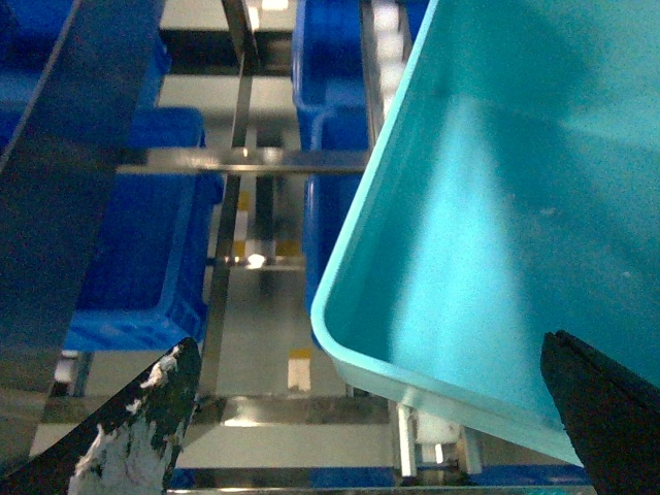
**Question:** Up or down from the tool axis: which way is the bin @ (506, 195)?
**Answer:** Move the gripper down.

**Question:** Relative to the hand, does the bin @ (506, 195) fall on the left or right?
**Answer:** Hmm, right.

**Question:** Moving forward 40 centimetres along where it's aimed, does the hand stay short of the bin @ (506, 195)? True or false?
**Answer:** False

